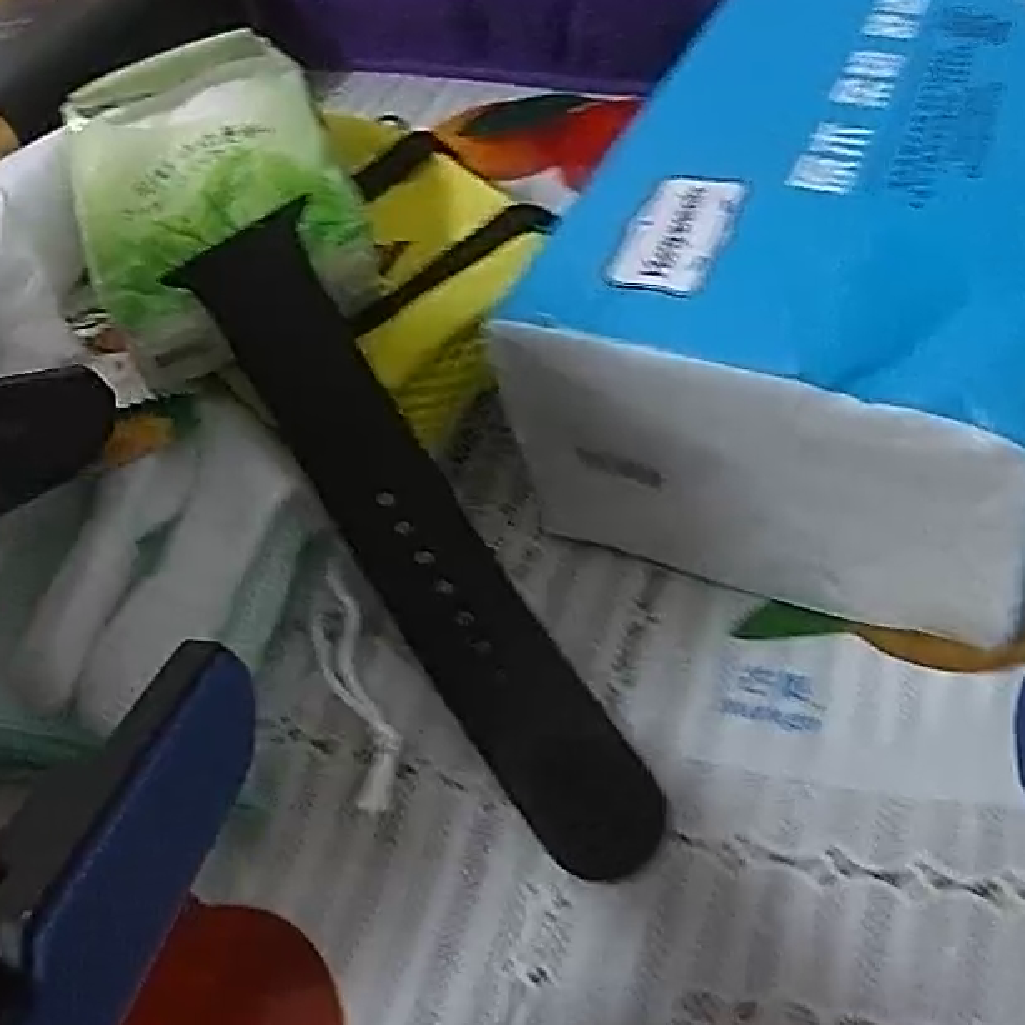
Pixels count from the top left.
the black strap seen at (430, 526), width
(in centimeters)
2.0

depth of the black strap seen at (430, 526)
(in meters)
0.172

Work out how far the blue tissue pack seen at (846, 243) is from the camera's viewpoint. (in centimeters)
15.4

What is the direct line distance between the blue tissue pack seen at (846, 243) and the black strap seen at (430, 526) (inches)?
3.3

